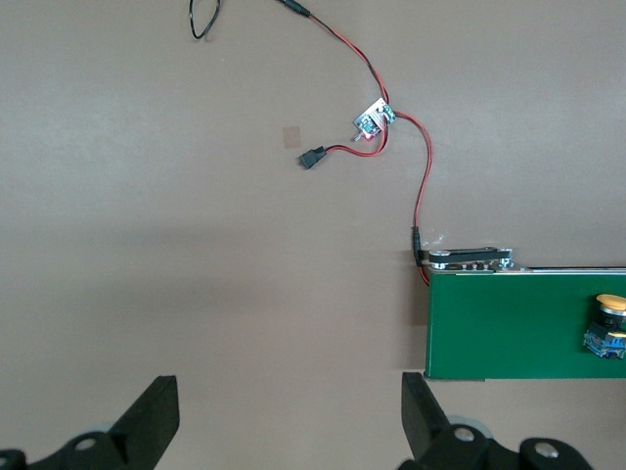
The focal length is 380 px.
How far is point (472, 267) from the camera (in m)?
0.504
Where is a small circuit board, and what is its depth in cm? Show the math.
Position in the image: (379, 115)
Edges: (363, 113), (379, 132)
Span in pixels = sqrt((379 - 363)^2 + (132 - 113)^2) = 25 px
True span ≈ 3.4 cm
Distance from the camera = focal length * true span / span in pixels = 380 * 3.4 / 25 = 51.7 cm
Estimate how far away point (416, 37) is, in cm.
51.1
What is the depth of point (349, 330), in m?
0.583
